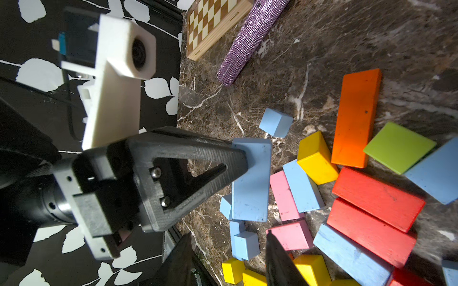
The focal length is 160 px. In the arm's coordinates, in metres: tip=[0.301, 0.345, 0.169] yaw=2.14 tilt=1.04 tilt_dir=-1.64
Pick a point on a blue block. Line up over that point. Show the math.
Blue block: pixel (250, 187)
Where the gripper would land: (330, 202)
Gap right in the image: about -0.001 m
Gap up in the image: about 0.027 m
Image right, in the arm's axes = (cos(yaw), sin(yaw)) = (cos(2.14), sin(2.14)) = (-0.539, 0.842)
Image up, in the arm's axes = (-sin(yaw), cos(yaw)) = (-0.842, -0.539)
Move = gap right * image right + gap up * image up = -0.001 * (-0.539, 0.842) + 0.027 * (-0.842, -0.539) = (-0.022, -0.015) m
New position = tip + move = (0.301, 0.345) + (-0.022, -0.015) = (0.279, 0.330) m
Distance to move = sqrt((-0.022)^2 + (-0.015)^2) = 0.027 m
Lined up to begin with (within 0.02 m)? 0.027 >= 0.02, so no
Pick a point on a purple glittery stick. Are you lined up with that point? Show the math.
Purple glittery stick: pixel (266, 10)
Where the gripper would land: (330, 202)
Gap right in the image: about -0.063 m
Gap up in the image: about 0.246 m
Image right, in the arm's axes = (cos(yaw), sin(yaw)) = (cos(2.14), sin(2.14)) = (-0.539, 0.842)
Image up, in the arm's axes = (-sin(yaw), cos(yaw)) = (-0.842, -0.539)
Move = gap right * image right + gap up * image up = -0.063 * (-0.539, 0.842) + 0.246 * (-0.842, -0.539) = (-0.173, -0.186) m
New position = tip + move = (0.301, 0.345) + (-0.173, -0.186) = (0.128, 0.159) m
Distance to move = sqrt((-0.173)^2 + (-0.186)^2) = 0.254 m
Lined up (within 0.02 m)? 0.254 >= 0.02, so no
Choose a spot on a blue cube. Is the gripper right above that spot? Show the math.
Blue cube: pixel (275, 122)
Where the gripper would land: (330, 202)
Gap right in the image: about -0.057 m
Gap up in the image: about 0.092 m
Image right, in the arm's axes = (cos(yaw), sin(yaw)) = (cos(2.14), sin(2.14)) = (-0.539, 0.842)
Image up, in the arm's axes = (-sin(yaw), cos(yaw)) = (-0.842, -0.539)
Move = gap right * image right + gap up * image up = -0.057 * (-0.539, 0.842) + 0.092 * (-0.842, -0.539) = (-0.047, -0.098) m
New position = tip + move = (0.301, 0.345) + (-0.047, -0.098) = (0.254, 0.247) m
Distance to move = sqrt((-0.047)^2 + (-0.098)^2) = 0.109 m
Lined up (within 0.02 m)? 0.109 >= 0.02, so no
